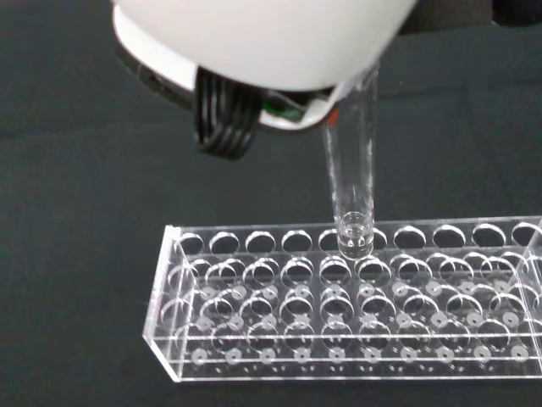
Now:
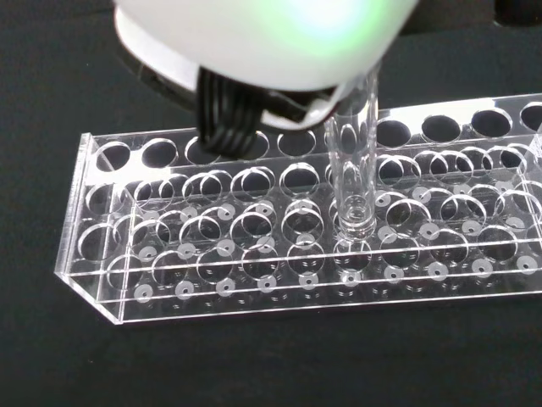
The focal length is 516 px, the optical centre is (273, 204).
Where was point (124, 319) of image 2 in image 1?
[182, 377]
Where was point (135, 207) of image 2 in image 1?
[194, 284]
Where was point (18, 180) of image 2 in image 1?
[98, 254]
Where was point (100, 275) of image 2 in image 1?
[170, 340]
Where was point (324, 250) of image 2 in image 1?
[352, 331]
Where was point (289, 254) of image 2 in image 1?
[323, 332]
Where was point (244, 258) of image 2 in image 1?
[287, 333]
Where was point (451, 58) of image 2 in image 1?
[460, 173]
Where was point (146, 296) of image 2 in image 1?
[201, 359]
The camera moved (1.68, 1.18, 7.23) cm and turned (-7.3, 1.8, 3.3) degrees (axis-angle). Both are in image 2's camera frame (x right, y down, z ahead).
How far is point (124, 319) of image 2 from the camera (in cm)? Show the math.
In image 1: (182, 377)
Lens distortion: small
Without the rotation = (182, 377) rotated by (7.3, -1.8, -3.3) degrees = (177, 312)
Parallax in x = 177 - 124 = 53 px
Pixels from centre = 177 - 273 = -96 px
Depth = (focal length * move right - pixels from centre * move ahead) / parallax = (516 * 1.68 - (-96) * 7.23) / 53 = (866.88 - (-694.08)) / 53 = 1560.96 / 53 = 29.5 cm
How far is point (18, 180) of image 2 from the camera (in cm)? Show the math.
In image 1: (98, 254)
Lens distortion: small
Without the rotation = (98, 254) rotated by (7.3, -1.8, -3.3) degrees = (82, 199)
Parallax in x = 82 - 18 = 64 px
Pixels from centre = 82 - 273 = -191 px
Depth = (focal length * move right - pixels from centre * move ahead) / parallax = (516 * 1.68 - (-191) * 7.23) / 64 = (866.88 - (-1380.93)) / 64 = 2247.81 / 64 = 35.1 cm
